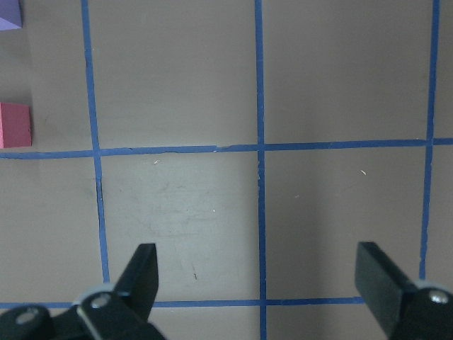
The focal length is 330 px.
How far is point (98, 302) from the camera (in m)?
0.097
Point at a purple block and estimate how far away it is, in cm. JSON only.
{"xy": [8, 23], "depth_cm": 44.4}
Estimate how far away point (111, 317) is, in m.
0.091
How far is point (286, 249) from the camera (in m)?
0.499
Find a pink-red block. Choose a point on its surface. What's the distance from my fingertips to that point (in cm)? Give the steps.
Where the fingertips would meet: at (256, 249), depth ≈ 15.9 cm
Pink-red block: at (15, 115), depth ≈ 45.2 cm
Forward = object depth − fingertip depth = 45.2 − 15.9 = 29.3 cm
Right of the fingertips ≈ -30.9 cm
Down from the fingertips ≈ -11.2 cm
Straight-line distance = √(forward² + right² + down²) = √(29.3² + (-30.9)² + (-11.2)²) = 44.0 cm
